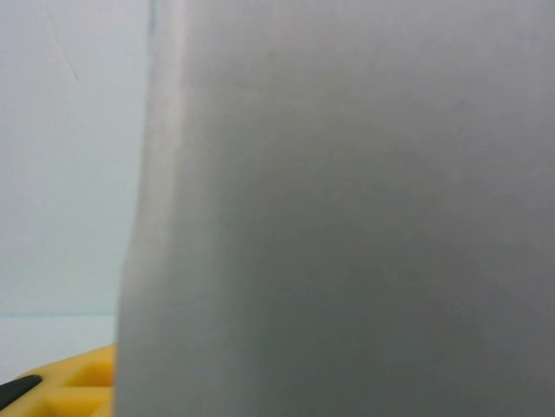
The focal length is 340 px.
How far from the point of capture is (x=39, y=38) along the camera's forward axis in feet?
0.925

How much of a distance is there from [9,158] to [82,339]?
0.513 feet

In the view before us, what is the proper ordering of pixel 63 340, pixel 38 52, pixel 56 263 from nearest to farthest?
pixel 63 340 < pixel 56 263 < pixel 38 52

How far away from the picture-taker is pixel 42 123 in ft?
0.897

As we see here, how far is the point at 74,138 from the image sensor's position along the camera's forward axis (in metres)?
0.275

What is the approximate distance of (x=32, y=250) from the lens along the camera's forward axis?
8.67 inches

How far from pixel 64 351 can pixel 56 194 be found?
11.8cm

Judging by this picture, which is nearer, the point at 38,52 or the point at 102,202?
the point at 102,202

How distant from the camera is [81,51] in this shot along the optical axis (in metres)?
0.282

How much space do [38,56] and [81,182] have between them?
11.9 centimetres

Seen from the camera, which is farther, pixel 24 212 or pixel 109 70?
pixel 109 70

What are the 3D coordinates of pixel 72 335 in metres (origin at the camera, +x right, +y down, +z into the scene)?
(-0.119, 0.073, 0.194)

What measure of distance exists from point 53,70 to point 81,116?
0.045 metres

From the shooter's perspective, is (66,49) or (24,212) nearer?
(24,212)

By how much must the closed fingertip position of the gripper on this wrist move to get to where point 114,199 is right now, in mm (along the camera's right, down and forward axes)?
(-126, -43, 164)

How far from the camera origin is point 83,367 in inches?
2.70

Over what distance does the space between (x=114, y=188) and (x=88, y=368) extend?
21.8cm

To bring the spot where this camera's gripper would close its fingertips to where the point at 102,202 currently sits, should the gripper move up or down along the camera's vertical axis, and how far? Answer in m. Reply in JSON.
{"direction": "up", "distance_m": 0.040}

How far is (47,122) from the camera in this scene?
275 mm

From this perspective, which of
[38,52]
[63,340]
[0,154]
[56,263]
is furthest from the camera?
[38,52]

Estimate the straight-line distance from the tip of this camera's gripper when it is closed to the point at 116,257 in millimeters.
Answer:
176

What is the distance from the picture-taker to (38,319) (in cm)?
19.6

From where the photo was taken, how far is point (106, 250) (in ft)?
0.758

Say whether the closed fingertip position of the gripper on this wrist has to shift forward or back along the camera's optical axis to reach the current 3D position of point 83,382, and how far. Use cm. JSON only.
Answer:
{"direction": "back", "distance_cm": 2.7}

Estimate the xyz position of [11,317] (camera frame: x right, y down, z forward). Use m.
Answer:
(-0.154, 0.063, 0.194)

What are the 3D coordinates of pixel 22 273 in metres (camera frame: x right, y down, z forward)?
(-0.160, 0.040, 0.210)

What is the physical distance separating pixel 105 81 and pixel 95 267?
16.0 centimetres
